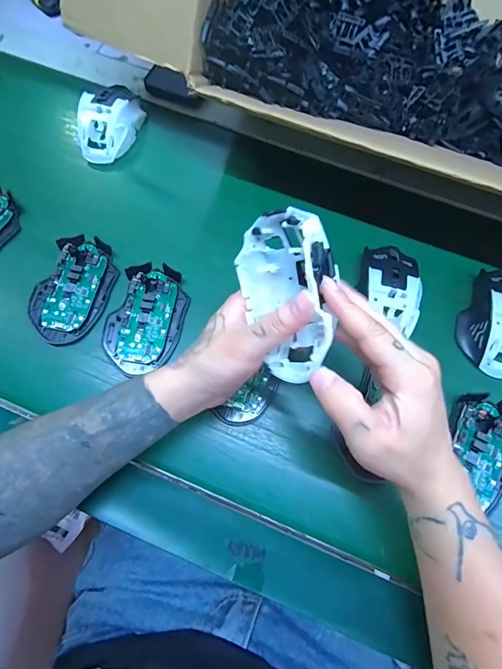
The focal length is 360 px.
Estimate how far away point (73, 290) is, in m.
0.37
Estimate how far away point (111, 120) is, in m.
0.43
